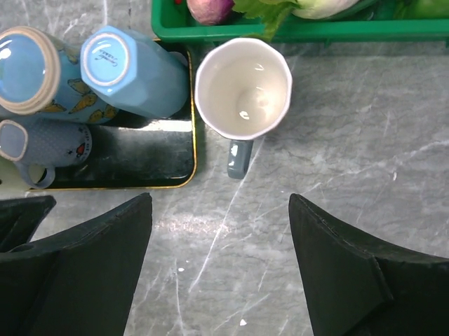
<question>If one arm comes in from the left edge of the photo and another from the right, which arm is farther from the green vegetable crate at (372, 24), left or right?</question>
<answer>left</answer>
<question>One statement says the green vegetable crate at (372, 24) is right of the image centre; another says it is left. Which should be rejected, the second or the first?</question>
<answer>the second</answer>
